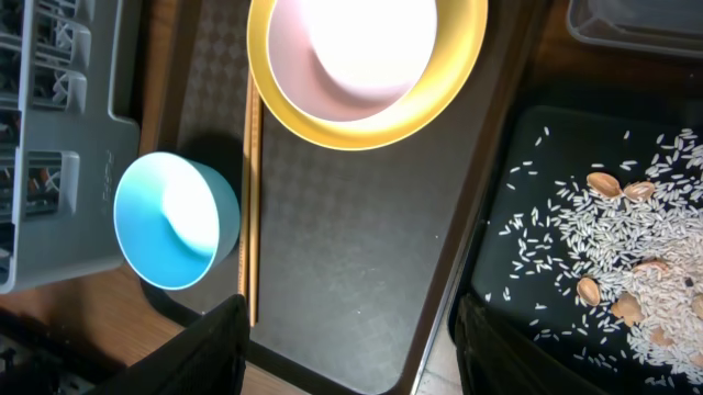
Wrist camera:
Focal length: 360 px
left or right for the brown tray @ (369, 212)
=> Right
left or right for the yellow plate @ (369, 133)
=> Right
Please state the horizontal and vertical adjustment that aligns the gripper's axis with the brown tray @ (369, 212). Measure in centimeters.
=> Right: 1.6 centimeters, down: 6.2 centimeters
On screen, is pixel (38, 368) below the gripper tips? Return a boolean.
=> True
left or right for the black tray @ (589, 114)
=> Right
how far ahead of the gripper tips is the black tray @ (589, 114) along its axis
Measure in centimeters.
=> About 16.5 centimeters
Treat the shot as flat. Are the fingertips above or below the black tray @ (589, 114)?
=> Below
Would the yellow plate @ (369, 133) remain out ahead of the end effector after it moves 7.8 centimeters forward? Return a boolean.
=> True
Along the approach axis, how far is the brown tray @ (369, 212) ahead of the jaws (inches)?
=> About 7.4 inches
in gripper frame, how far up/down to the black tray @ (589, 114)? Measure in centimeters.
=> Up: 2.3 centimeters
